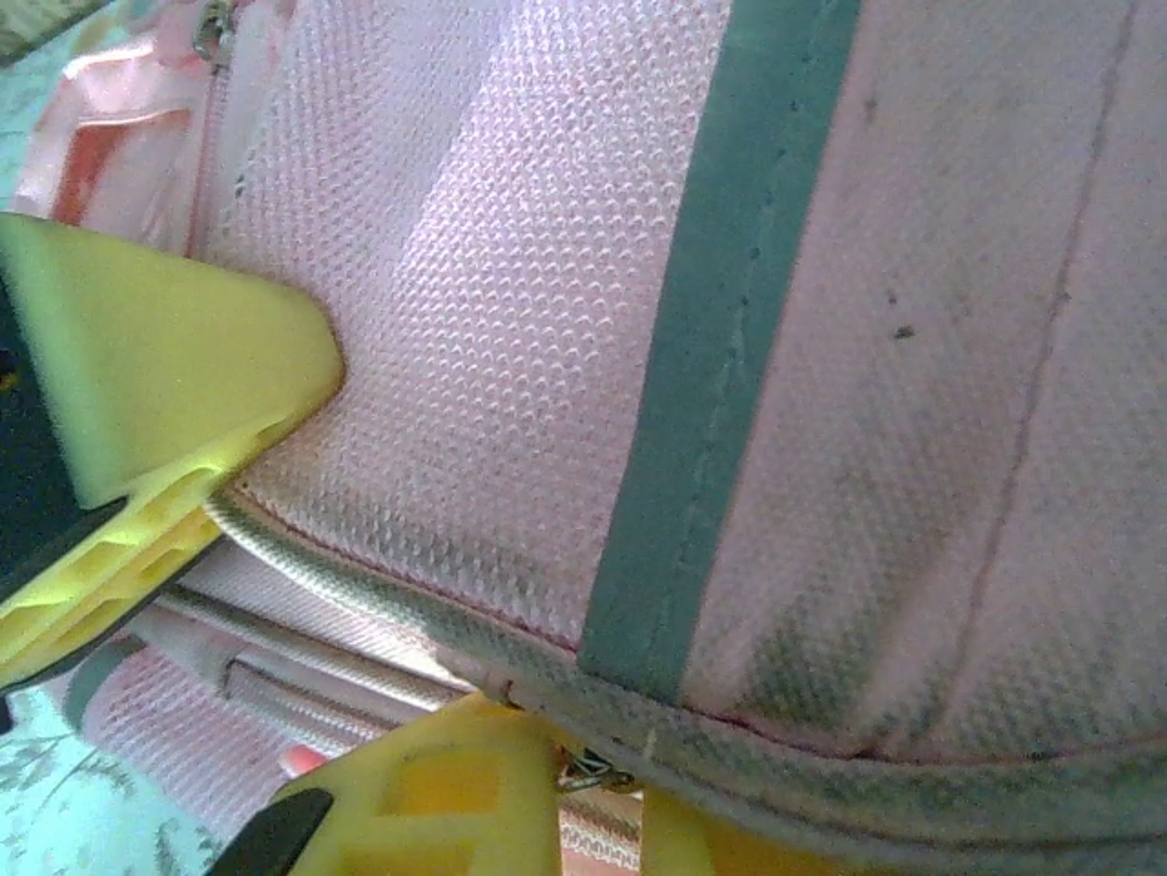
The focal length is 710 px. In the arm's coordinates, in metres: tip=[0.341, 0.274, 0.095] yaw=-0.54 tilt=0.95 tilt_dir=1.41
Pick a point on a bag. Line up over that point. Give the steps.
Bag: pixel (739, 438)
Where the gripper would land: (597, 708)
Gap right in the picture ≈ 0.029 m
Gap up in the picture ≈ 0.022 m
Picture right, in the arm's axes = (cos(yaw), sin(yaw)) = (cos(-0.54), sin(-0.54)) = (0.858, -0.514)
Picture up, in the arm's axes = (-sin(yaw), cos(yaw)) = (0.514, 0.858)
Move = gap right · picture right + gap up · picture up = 0.029 · (0.858, -0.514) + 0.022 · (0.514, 0.858) = (0.036, 0.004) m
New position = tip + move = (0.341, 0.274) + (0.036, 0.004) = (0.377, 0.278) m
Length of the move = √(0.036² + 0.004²) = 0.036 m
Lined up already (within 0.02 m)? 0.036 ≥ 0.02, so no
